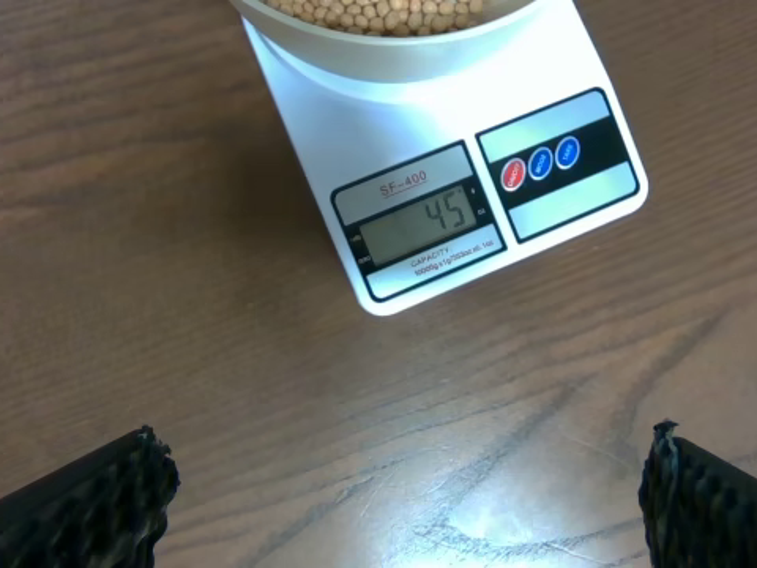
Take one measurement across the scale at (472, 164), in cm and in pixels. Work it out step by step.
Physical size ≈ 14.9 cm
Edge pixels: (306, 173), (596, 53)
Apparent size = √((596 − 306)² + (173 − 53)²) = 314 px
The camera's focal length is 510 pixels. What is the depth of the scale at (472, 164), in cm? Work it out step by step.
Distance from the camera = focal length × physical size ÷ apparent size = 510 × 14.9 ÷ 314 = 24.2 cm
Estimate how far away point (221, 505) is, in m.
0.235
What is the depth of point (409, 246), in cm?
23.4
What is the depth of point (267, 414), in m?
0.240
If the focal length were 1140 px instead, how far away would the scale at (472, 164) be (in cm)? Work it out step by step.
Distance from the camera = focal length × physical size ÷ apparent size = 1140 × 14.9 ÷ 314 = 54.1 cm
